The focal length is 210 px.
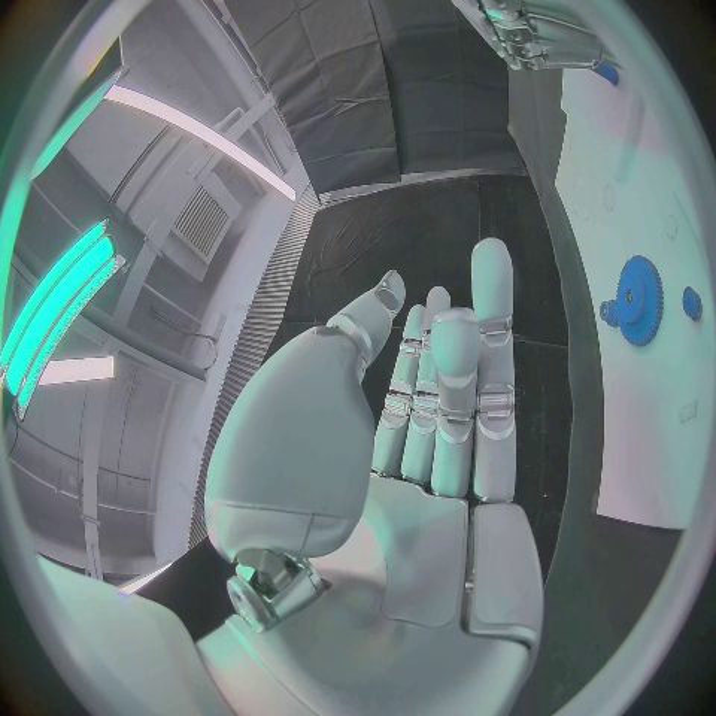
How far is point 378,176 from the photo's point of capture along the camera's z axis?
3.407 feet

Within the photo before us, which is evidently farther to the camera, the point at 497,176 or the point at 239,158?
the point at 239,158

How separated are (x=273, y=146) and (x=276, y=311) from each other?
2186 mm

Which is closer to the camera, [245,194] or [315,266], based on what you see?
[315,266]

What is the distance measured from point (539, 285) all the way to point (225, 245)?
2.452 metres

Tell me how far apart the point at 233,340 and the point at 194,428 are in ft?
2.006

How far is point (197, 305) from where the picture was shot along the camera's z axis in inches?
60.01

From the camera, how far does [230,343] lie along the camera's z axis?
1.309 metres

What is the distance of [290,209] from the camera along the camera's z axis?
1.617 m

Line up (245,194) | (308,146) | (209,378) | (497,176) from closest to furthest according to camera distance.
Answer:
(497,176) → (308,146) → (209,378) → (245,194)

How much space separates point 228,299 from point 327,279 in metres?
1.040

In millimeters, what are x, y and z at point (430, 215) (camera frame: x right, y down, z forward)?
(329, -564, 866)

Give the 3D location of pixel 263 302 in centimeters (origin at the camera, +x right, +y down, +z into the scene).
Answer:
(-70.0, -32.9, 131.3)

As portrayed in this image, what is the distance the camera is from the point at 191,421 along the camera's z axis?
1198mm

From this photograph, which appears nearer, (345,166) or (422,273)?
(422,273)

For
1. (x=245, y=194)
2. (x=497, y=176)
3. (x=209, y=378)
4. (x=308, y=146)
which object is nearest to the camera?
(x=497, y=176)

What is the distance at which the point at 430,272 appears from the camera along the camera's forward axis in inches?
31.10

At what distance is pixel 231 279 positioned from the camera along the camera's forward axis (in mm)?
1562

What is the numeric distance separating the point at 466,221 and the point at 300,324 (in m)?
0.928

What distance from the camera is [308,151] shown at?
3.359ft

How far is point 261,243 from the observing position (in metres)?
1.569

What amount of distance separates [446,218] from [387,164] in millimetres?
465

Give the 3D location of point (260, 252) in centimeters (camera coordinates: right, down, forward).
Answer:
(-87.8, -73.8, 152.6)
